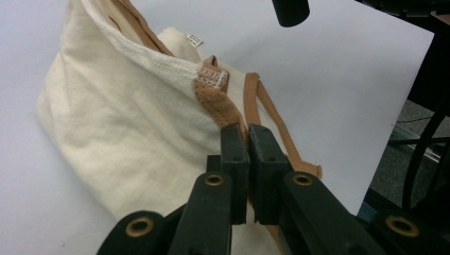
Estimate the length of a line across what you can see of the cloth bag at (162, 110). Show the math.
True size ≈ 16.2 cm
Endpoints: (74, 171), (228, 65)
Apparent size = sqrt((228 - 74)^2 + (171 - 65)^2) = 187 px
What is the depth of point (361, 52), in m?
0.284
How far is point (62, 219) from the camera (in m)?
0.150
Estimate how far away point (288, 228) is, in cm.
7.1
